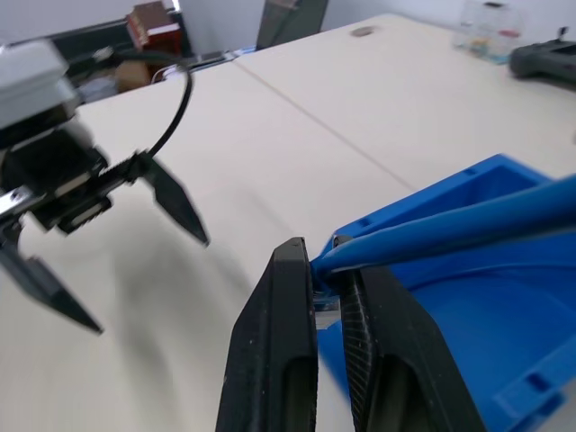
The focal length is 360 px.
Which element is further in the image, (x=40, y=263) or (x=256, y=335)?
(x=40, y=263)

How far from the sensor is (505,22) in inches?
21.08

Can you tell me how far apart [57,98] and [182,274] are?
0.556 ft

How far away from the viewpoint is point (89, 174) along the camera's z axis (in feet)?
0.666

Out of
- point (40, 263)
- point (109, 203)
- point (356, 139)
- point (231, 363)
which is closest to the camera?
point (231, 363)

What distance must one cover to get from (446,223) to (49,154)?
200mm

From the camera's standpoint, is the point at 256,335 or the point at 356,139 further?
the point at 356,139

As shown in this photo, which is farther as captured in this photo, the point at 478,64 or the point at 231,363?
the point at 478,64

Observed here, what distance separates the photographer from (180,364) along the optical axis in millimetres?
241

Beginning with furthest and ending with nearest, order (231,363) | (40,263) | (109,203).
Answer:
(109,203), (40,263), (231,363)

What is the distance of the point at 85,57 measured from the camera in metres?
0.176

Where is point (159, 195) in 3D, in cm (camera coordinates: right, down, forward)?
(-8.7, -1.6, 24.7)

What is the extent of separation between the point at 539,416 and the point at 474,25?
2.033 ft

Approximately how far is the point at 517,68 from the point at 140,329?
1.868 ft

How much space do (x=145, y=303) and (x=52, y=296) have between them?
11.5cm

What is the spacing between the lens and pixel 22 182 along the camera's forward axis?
17.9 centimetres

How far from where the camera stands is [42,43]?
0.156 meters

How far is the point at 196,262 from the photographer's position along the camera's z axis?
1.005ft

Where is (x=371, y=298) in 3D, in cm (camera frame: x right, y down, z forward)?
(1.7, 1.5, 6.7)

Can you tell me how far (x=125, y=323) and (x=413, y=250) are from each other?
264 millimetres

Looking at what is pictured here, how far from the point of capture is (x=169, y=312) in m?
0.272

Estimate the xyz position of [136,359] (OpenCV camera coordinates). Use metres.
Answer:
(-0.104, 0.099, 0.247)

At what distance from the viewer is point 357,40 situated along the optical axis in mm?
721
